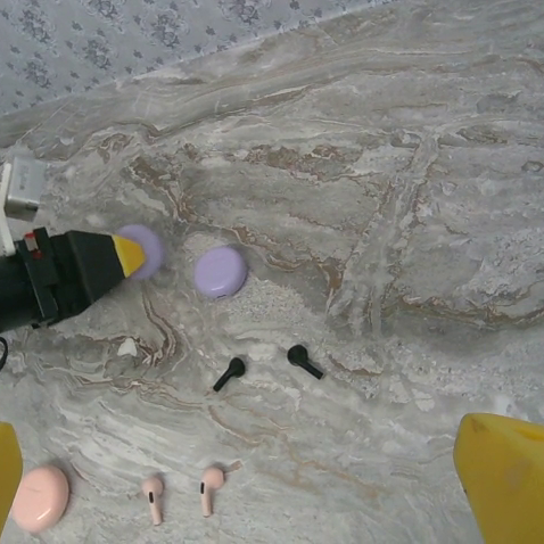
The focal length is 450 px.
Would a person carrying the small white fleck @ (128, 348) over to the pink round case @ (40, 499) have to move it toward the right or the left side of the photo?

left

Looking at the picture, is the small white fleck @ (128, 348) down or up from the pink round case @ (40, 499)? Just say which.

up

